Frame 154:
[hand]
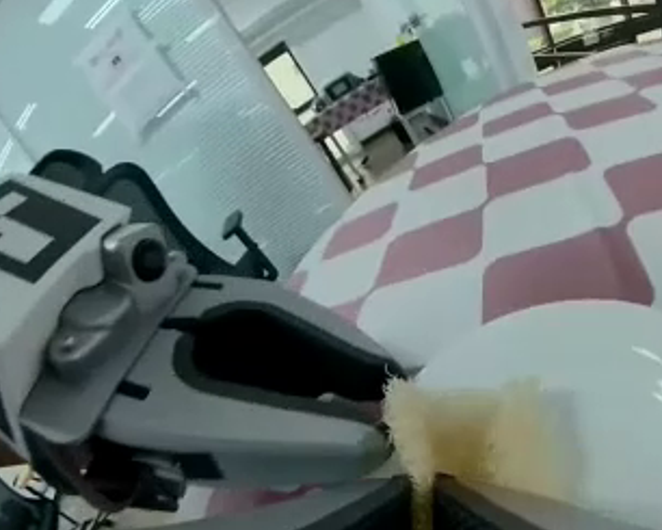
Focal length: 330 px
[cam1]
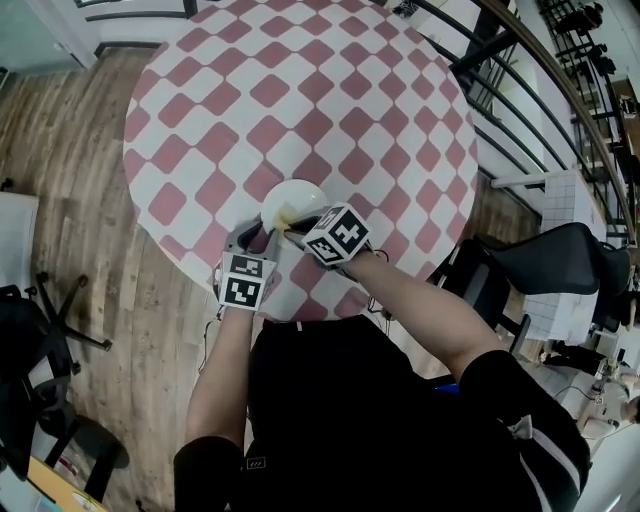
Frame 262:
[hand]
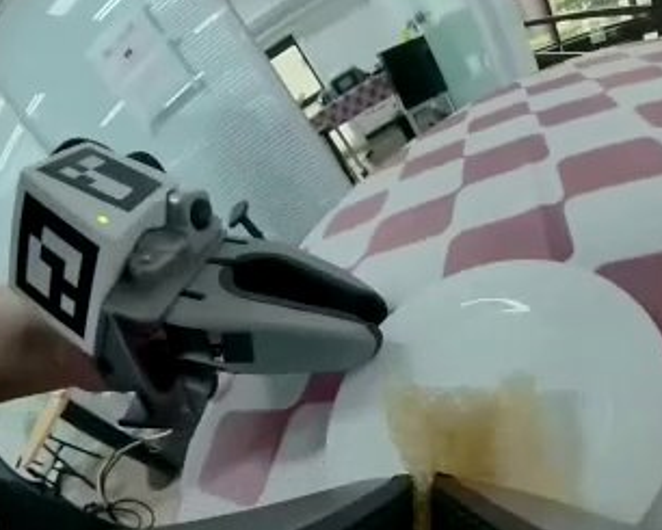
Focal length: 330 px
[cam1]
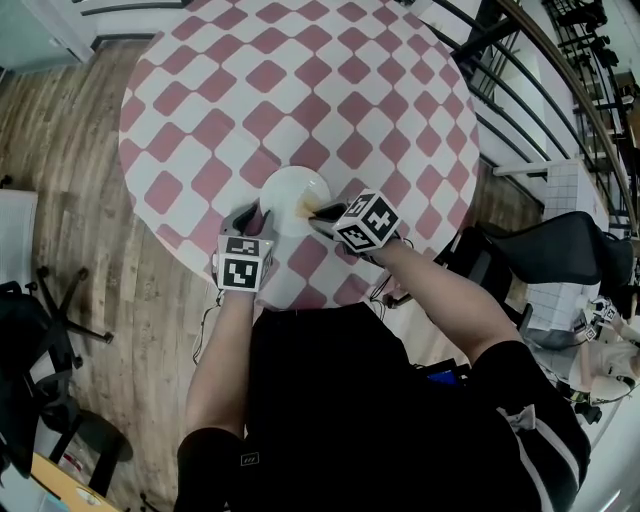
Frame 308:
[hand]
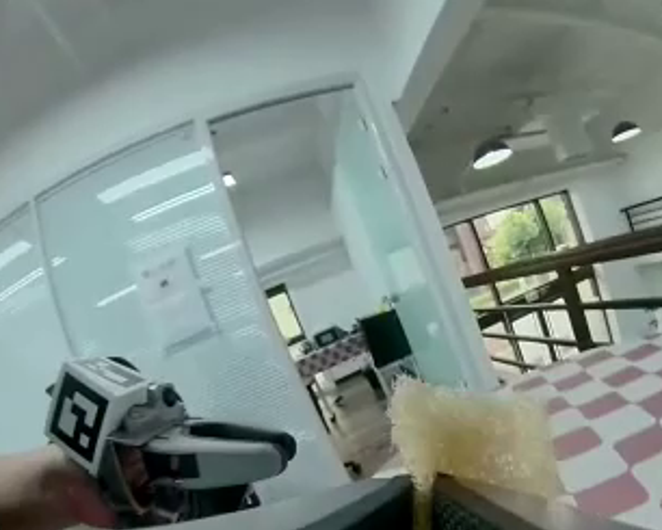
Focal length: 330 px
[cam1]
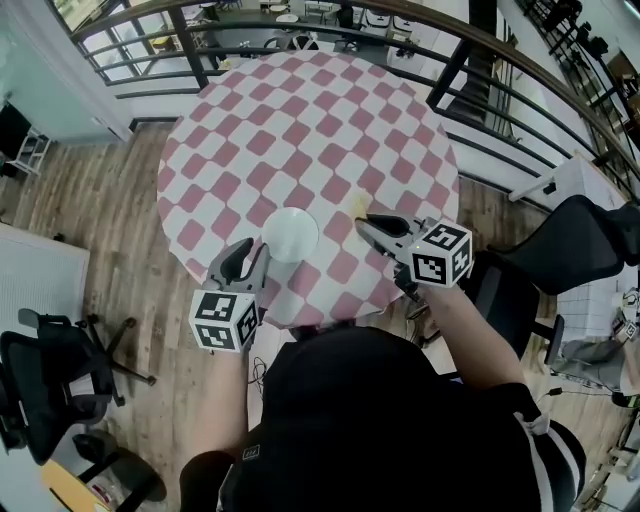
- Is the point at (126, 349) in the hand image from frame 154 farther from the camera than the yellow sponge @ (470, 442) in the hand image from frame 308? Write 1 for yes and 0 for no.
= 1
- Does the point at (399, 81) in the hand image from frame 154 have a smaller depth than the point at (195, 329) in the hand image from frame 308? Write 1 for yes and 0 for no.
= 0
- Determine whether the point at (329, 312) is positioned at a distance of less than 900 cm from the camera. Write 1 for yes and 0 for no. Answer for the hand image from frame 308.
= 1
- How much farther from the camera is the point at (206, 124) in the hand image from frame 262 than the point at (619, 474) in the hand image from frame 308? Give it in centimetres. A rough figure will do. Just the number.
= 115
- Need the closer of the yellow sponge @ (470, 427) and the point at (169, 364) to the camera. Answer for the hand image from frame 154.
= yellow sponge @ (470, 427)
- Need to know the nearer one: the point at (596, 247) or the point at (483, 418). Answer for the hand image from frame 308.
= point at (483, 418)
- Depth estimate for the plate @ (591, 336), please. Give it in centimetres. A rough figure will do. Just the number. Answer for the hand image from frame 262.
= 10
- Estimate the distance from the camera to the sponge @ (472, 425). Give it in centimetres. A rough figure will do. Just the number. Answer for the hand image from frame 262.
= 10
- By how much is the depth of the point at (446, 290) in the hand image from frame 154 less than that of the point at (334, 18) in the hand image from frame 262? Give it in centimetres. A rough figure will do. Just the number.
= 310
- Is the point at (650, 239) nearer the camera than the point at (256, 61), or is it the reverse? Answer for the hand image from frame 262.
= point at (650, 239)
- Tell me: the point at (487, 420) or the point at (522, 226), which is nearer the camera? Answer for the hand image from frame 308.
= point at (487, 420)
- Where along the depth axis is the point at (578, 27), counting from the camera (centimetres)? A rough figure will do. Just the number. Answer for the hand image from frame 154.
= 281
